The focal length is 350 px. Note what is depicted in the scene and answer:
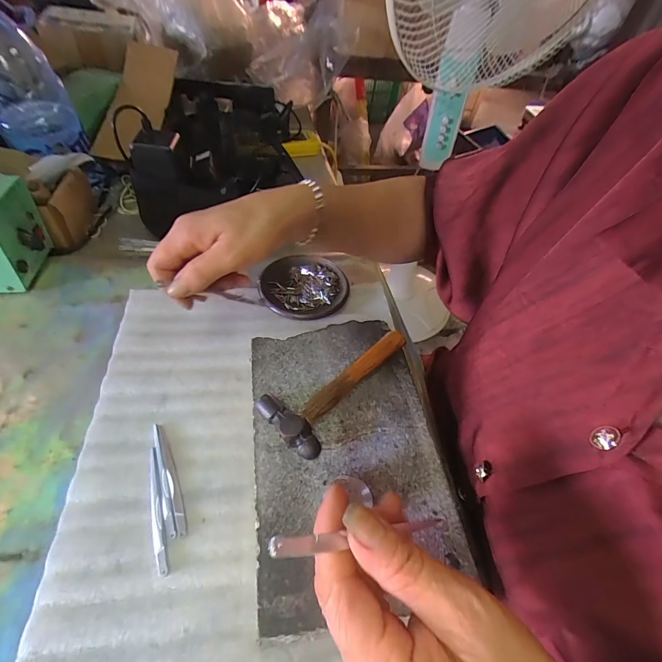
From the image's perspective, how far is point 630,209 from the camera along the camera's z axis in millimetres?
198

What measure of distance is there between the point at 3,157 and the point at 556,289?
2.309 feet

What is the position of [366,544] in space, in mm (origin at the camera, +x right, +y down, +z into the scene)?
(15, 89, 147)

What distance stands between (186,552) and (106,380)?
190 mm

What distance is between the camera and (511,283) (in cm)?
29.0

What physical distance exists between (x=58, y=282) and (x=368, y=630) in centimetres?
51.2

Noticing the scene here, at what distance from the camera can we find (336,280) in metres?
0.472

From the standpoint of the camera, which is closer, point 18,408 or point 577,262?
point 577,262

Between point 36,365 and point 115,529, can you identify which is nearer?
point 115,529

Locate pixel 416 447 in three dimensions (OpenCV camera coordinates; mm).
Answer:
(72, 98, 298)

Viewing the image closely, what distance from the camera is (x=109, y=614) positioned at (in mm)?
255

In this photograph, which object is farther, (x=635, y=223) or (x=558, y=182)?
(x=558, y=182)

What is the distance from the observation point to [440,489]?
0.917ft

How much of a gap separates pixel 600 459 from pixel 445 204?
0.784 ft

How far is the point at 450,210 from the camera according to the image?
328 millimetres

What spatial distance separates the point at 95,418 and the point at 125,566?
0.447 ft

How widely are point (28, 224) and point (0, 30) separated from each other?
24.1 cm

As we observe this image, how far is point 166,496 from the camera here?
0.302 m

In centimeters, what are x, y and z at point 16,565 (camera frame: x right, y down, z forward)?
(-23.9, 17.9, 26.9)

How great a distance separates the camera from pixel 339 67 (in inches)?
30.88

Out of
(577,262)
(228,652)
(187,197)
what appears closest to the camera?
(577,262)

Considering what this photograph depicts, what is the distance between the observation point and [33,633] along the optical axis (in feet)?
0.801

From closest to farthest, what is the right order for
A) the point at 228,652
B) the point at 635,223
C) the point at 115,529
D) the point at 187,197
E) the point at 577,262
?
the point at 635,223 < the point at 577,262 < the point at 228,652 < the point at 115,529 < the point at 187,197
